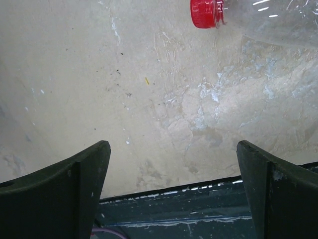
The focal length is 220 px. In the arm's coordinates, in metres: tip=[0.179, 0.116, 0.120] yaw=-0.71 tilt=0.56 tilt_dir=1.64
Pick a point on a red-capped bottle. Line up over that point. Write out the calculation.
Red-capped bottle: at (279, 20)
Going straight down, the gripper lands at: (214, 91)
Gap right in the picture ≈ 0.052 m
Gap up in the picture ≈ 0.073 m
Picture right, in the arm's axes = (cos(yaw), sin(yaw)) = (cos(-0.71), sin(-0.71)) = (0.758, -0.652)
Picture up, in the arm's axes = (-sin(yaw), cos(yaw)) = (0.652, 0.758)
Move = gap right × picture right + gap up × picture up = 0.052 × (0.758, -0.652) + 0.073 × (0.652, 0.758) = (0.087, 0.021) m
Target = tip + move = (0.179, 0.116) + (0.087, 0.021) = (0.266, 0.137) m
Distance to move = √(0.087² + 0.021²) = 0.089 m
Lined up to begin with (within 0.02 m)? 0.089 ≥ 0.02, so no
